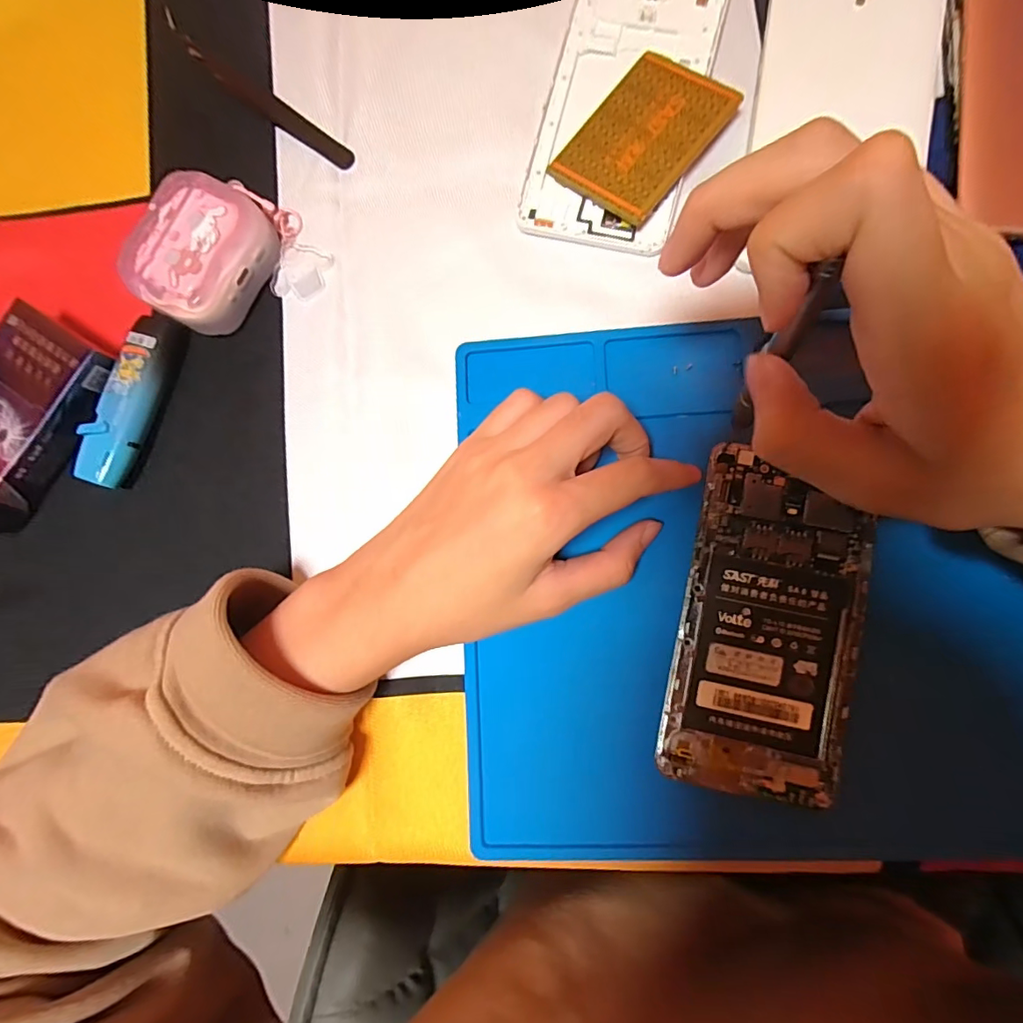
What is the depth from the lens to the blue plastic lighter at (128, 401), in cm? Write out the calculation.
Edge pixels: (166, 318), (91, 484)
Physical size across the line of sight ≈ 8.8 cm
Size in pixels = √((166 − 91)² + (484 − 318)²) = 182 px
Focal length ≈ 500 px
Distance = focal length × physical size ÷ size in pixels = 500 × 8.8 ÷ 182 = 24.2 cm
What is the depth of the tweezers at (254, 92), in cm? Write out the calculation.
Edge pixels: (163, 16), (353, 167)
Physical size across the line of sight ≈ 12.1 cm
Size in pixels = √((353 − 163)² + (167 − 16)²) = 243 px
Distance = focal length × physical size ÷ size in pixels = 500 × 12.1 ÷ 243 = 24.9 cm
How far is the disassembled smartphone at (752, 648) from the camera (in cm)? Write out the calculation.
Edge pixels: (792, 476), (734, 795)
Physical size across the line of sight ≈ 13.3 cm
Size in pixels = √((792 − 734)² + (795 − 476)²) = 324 px
Distance = focal length × physical size ÷ size in pixels = 500 × 13.3 ÷ 324 = 20.5 cm
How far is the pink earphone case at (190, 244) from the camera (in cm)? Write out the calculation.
Edge pixels: (240, 185), (162, 315)
Physical size across the line of sight ≈ 7.2 cm
Size in pixels = √((240 − 162)² + (315 − 185)²) = 152 px
Distance = focal length × physical size ÷ size in pixels = 500 × 7.2 ÷ 152 = 23.7 cm
